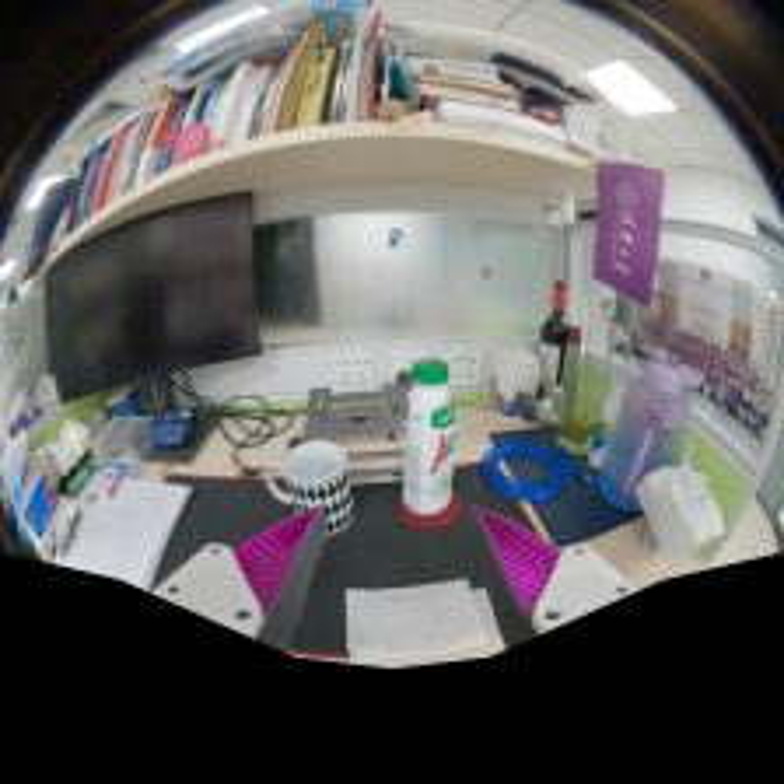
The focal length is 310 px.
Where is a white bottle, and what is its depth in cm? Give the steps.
Position in the image: (432, 428)
Opposite edges: (409, 436), (458, 439)
Apparent size = √((458 − 409)² + (439 − 436)²) = 49 px
Real size ≈ 5.7 cm
Distance from the camera = focal length × real size / apparent size = 310 × 5.7 / 49 = 36.1 cm
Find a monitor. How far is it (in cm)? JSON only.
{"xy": [173, 288], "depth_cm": 43.0}
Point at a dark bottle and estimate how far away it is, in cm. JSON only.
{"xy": [554, 334], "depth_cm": 57.2}
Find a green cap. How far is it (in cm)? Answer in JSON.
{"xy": [425, 372], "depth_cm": 32.1}
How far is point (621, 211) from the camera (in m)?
0.266
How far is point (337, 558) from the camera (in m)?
0.323
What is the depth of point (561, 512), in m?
0.360
